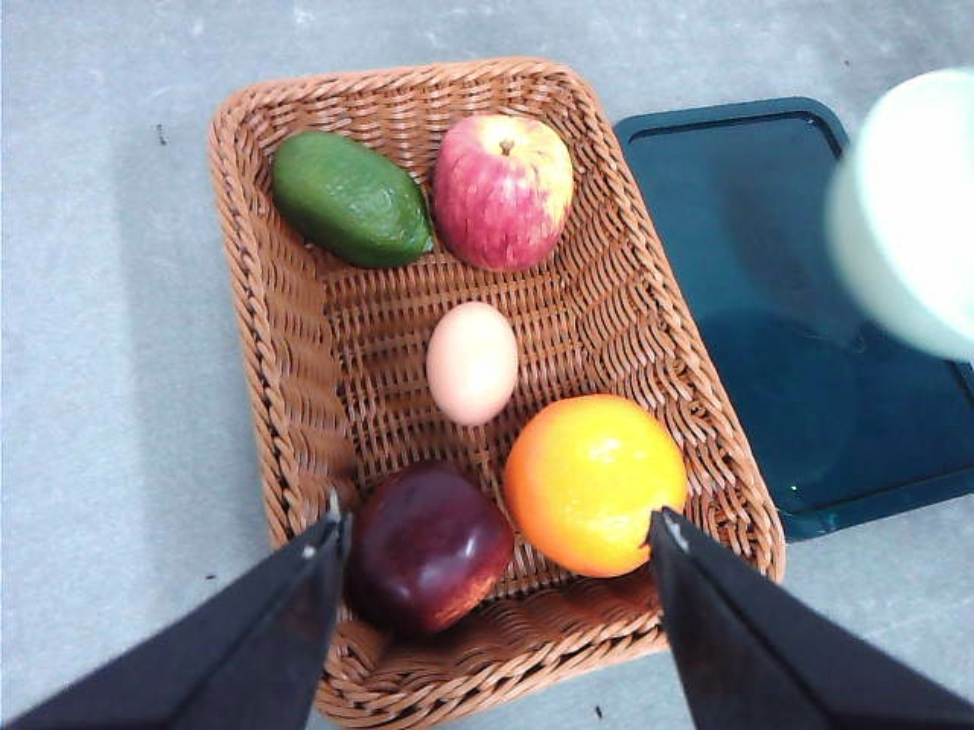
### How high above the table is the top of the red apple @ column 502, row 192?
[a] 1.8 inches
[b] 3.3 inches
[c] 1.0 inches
[b]

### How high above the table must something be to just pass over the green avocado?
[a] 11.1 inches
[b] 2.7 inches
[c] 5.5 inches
[b]

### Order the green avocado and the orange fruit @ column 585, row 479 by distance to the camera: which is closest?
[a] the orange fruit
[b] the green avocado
[a]

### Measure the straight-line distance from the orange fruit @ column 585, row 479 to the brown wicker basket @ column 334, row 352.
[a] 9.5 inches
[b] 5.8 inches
[b]

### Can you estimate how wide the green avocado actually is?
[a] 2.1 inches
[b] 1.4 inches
[a]

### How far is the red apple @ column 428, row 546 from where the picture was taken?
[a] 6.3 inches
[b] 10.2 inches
[b]

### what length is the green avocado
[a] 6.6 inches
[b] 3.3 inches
[b]

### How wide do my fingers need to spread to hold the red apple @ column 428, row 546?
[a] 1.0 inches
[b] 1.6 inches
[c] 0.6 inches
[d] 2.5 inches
[d]

